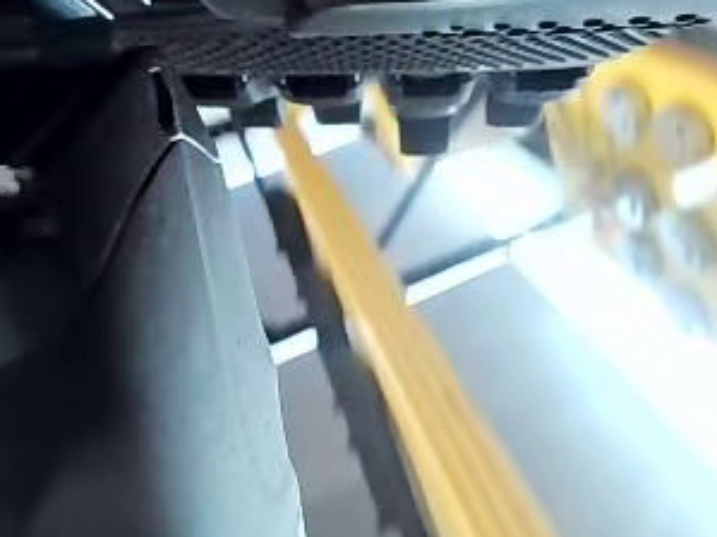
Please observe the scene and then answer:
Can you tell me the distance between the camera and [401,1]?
0.216ft

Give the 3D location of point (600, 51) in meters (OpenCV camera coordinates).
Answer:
(0.029, -0.027, 0.089)

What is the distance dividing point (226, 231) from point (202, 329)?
2.1 centimetres

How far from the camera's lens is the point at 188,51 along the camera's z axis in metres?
0.074

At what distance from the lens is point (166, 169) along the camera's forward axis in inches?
2.65

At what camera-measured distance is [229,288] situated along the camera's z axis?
85 mm

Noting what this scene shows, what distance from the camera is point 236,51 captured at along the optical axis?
7.7 cm

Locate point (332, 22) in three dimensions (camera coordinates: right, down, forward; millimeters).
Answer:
(-3, -24, 69)

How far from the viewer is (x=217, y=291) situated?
0.079m

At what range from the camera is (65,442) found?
0.055 metres

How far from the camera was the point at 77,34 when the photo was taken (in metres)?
0.059

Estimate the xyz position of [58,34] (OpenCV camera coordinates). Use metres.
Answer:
(-0.025, -0.020, 0.058)

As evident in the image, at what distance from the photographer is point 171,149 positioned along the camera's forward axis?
0.228 ft
